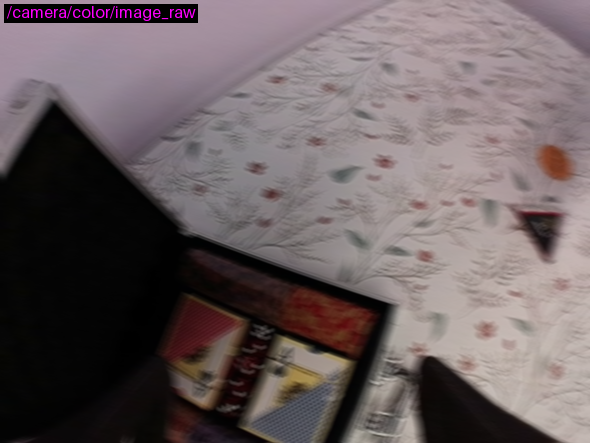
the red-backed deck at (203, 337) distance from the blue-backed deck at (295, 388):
92 millimetres
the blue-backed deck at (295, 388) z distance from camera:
229 millimetres
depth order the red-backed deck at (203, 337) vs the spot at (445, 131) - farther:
the spot at (445, 131)
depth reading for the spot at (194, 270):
266 millimetres
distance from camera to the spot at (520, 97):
332 millimetres
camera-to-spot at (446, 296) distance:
260 millimetres
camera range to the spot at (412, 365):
242 millimetres
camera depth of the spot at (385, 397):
235 millimetres
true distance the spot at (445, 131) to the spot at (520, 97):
148 millimetres
